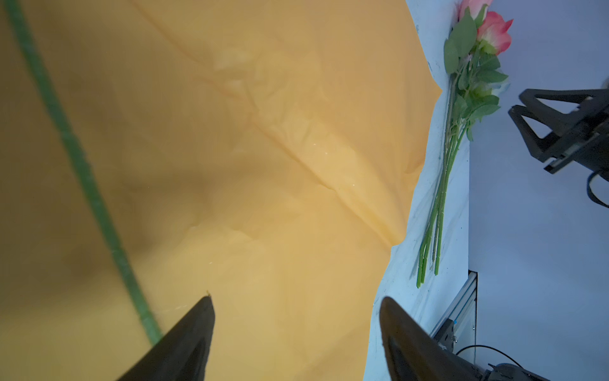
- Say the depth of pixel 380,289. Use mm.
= 280
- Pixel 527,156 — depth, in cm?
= 48
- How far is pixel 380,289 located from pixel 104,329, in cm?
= 27
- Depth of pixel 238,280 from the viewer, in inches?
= 6
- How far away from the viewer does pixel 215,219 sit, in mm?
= 142
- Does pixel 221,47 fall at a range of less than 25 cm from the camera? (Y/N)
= Y
